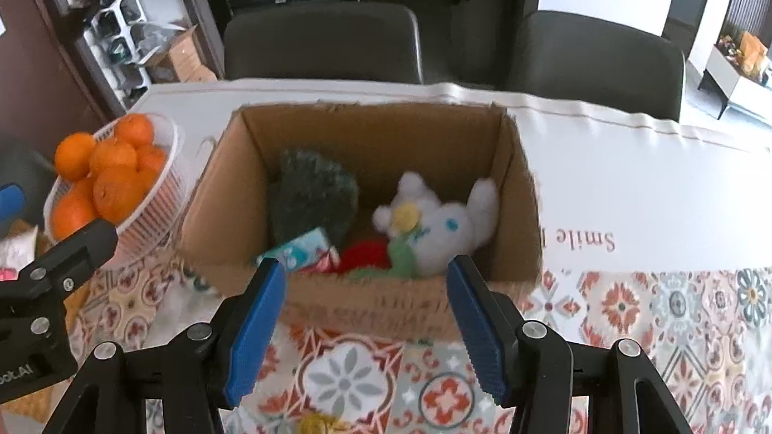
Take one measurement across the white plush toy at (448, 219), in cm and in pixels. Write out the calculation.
Actual span ~ 9.1 cm
Edges: (405, 173), (476, 249)
Span in pixels = sqrt((476 - 405)**2 + (249 - 173)**2) = 104 px
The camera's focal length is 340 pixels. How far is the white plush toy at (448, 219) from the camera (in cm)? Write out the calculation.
Depth = focal length * actual span / span in pixels = 340 * 9.1 / 104 = 29.8 cm
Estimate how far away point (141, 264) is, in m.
0.367
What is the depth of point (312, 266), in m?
0.282
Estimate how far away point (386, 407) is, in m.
0.249
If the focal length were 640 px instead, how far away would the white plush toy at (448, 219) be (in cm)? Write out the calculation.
Depth = focal length * actual span / span in pixels = 640 * 9.1 / 104 = 56.0 cm
